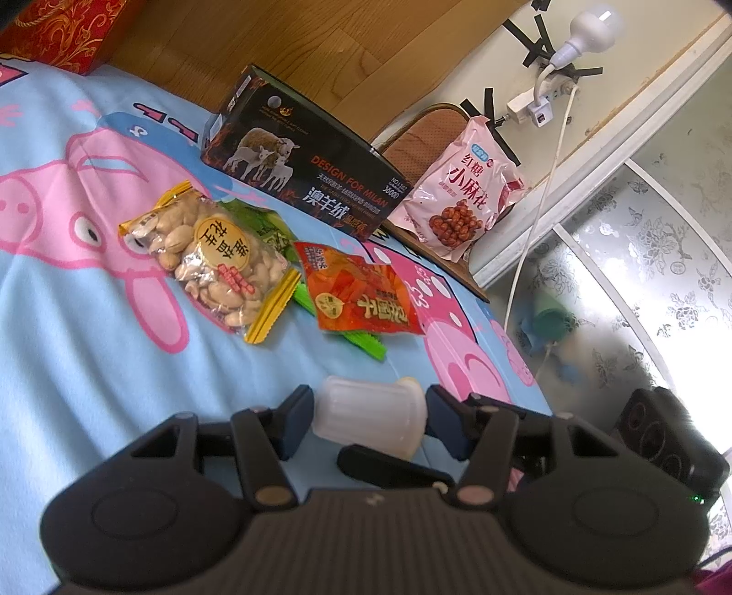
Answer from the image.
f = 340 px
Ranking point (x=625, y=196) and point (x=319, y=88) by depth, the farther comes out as point (x=625, y=196).
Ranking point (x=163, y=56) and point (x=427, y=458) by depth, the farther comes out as point (x=163, y=56).
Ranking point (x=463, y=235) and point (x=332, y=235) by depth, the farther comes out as point (x=463, y=235).
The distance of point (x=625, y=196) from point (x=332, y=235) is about 708 millimetres.
